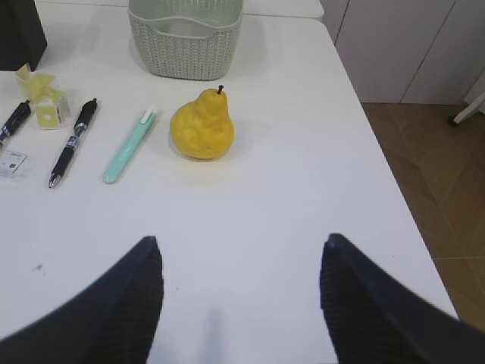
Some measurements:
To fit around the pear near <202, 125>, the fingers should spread 7.0 cm.
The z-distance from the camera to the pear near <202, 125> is 40.6 cm.
